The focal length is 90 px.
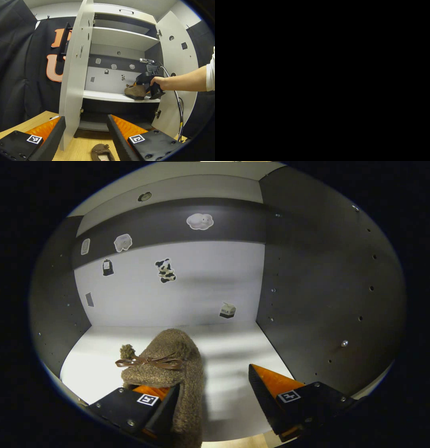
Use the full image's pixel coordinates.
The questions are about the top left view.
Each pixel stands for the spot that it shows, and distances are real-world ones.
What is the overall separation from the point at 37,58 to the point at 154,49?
1.254 metres

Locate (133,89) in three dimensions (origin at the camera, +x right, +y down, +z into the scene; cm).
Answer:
(15.7, 5.9, 52.8)

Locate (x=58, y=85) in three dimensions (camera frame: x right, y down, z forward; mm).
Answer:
(-526, 74, 870)

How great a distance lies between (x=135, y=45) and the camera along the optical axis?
78.8 centimetres

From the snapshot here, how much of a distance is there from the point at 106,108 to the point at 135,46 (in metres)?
0.714

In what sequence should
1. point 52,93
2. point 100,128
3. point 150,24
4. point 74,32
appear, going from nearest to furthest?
point 74,32
point 100,128
point 150,24
point 52,93

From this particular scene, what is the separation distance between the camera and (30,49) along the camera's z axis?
672mm

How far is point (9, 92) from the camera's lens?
1.484ft

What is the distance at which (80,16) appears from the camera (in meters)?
0.191

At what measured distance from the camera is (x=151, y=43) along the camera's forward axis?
701 millimetres

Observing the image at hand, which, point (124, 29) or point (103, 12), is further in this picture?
point (124, 29)

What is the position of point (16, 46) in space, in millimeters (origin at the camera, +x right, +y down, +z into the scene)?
(-878, -390, 474)

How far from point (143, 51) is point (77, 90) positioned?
899mm

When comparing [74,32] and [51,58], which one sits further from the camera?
[51,58]

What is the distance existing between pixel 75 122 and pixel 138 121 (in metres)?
0.468

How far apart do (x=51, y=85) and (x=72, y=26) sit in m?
0.875

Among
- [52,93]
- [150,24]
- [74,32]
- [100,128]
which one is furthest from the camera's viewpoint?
[52,93]

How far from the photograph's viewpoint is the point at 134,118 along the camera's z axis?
63.9cm

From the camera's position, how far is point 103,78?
820 mm

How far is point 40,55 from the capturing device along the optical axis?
794 millimetres

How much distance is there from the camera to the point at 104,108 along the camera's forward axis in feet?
2.402

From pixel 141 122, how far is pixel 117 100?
328mm
